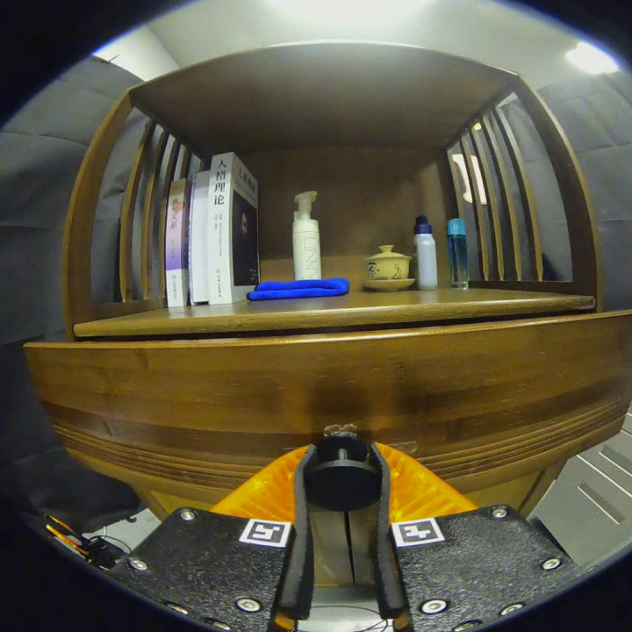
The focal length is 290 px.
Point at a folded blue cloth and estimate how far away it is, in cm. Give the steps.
Position in the image: (300, 288)
Endpoints: (250, 292), (350, 285)
Size in the image = √((350 − 250)² + (292 − 285)²) = 100 px
True size ≈ 14.4 cm
Depth = focal length × true size / size in the image = 290 × 14.4 / 100 = 41.8 cm
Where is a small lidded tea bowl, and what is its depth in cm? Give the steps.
Position in the image: (387, 268)
Endpoints: (366, 268), (409, 268)
Size in the image = 409 − 366 = 43 px
True size ≈ 6.8 cm
Depth = focal length × true size / size in the image = 290 × 6.8 / 43 = 45.9 cm
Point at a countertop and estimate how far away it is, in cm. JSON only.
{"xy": [334, 312], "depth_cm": 19.7}
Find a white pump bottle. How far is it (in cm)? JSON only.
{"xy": [306, 238], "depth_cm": 42.6}
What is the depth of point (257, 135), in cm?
41.0
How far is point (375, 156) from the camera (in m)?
0.497
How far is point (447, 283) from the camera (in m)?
0.513
